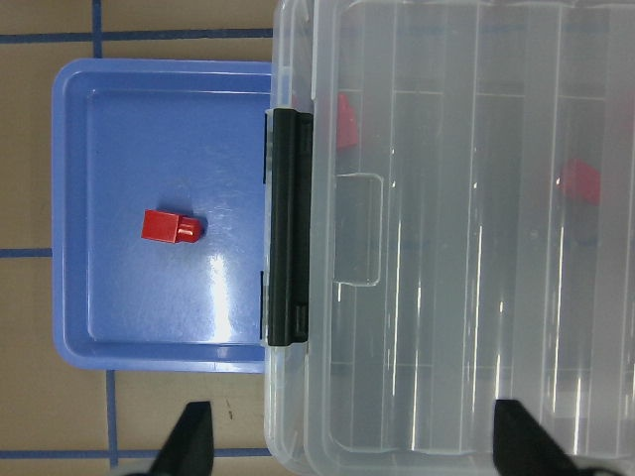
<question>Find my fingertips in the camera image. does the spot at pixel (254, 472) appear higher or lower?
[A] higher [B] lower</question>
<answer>B</answer>
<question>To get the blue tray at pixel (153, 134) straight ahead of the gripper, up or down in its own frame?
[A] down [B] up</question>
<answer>B</answer>
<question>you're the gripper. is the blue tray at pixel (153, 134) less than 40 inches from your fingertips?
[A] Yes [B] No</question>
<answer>A</answer>
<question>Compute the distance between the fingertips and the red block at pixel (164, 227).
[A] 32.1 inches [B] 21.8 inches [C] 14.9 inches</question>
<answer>C</answer>
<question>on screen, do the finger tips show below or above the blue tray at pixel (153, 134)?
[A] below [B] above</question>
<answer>A</answer>
